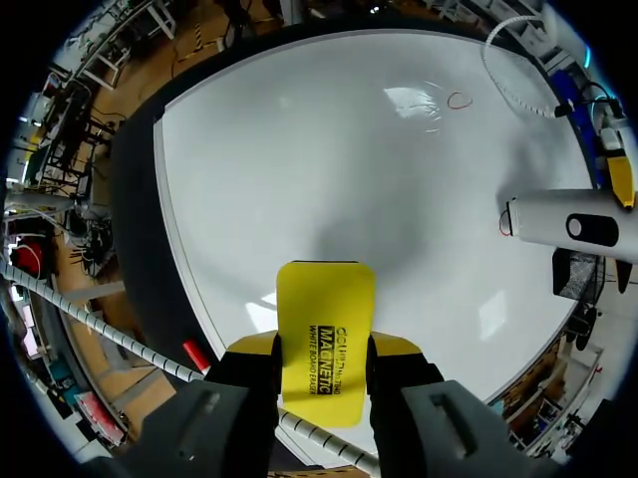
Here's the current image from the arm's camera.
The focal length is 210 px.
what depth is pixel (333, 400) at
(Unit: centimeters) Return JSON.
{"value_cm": 9.5}
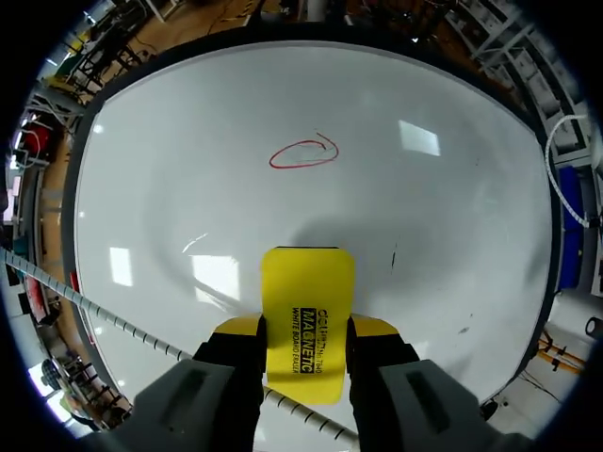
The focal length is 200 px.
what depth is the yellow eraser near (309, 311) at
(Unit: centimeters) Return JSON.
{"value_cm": 9.2}
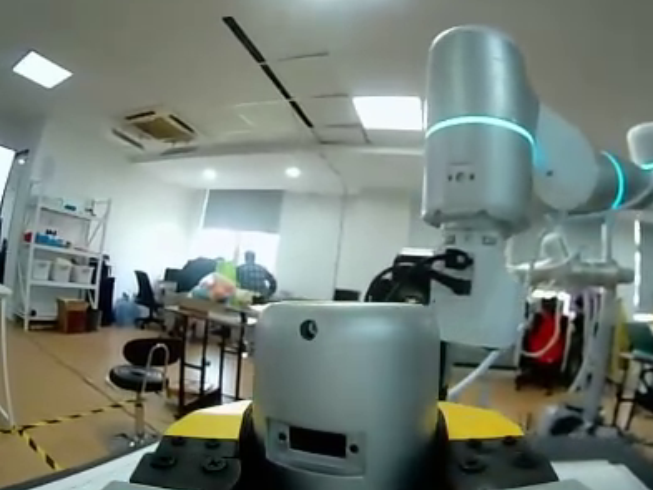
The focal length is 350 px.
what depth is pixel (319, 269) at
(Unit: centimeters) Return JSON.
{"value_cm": 492.3}
